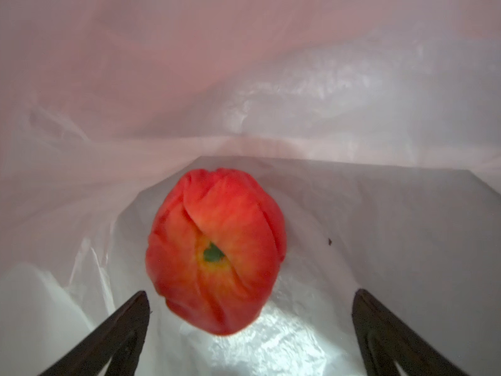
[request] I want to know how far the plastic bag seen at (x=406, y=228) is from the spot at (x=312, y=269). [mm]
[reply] approximately 57 millimeters
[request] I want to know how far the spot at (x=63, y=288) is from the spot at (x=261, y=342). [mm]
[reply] approximately 189 millimeters
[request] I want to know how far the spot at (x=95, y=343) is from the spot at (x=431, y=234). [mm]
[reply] approximately 157 millimeters
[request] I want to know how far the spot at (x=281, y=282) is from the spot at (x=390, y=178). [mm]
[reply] approximately 89 millimeters
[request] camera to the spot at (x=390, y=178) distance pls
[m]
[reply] approximately 0.124 meters
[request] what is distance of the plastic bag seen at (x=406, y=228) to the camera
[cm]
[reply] approximately 12.0 centimeters
